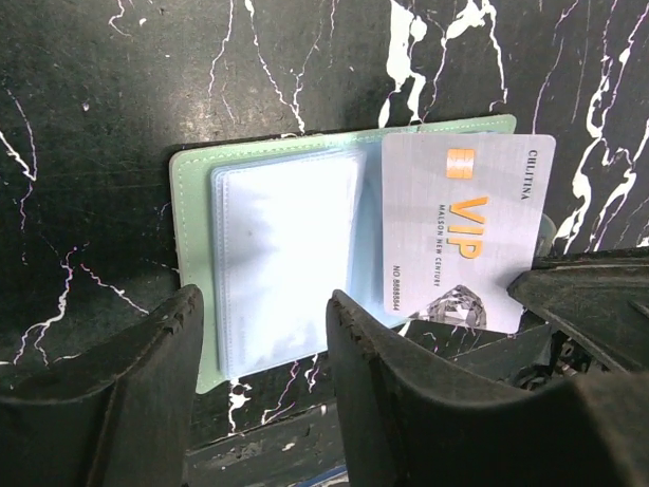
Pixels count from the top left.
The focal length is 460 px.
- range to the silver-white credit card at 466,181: 6.2 in
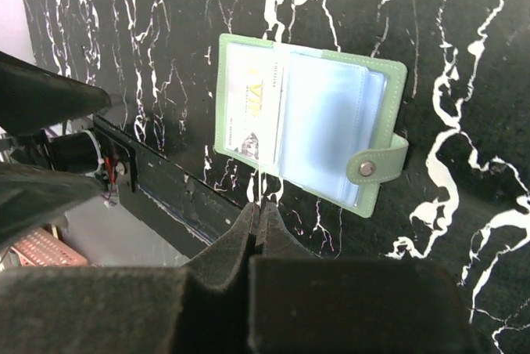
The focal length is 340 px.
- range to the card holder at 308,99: 9.3 in
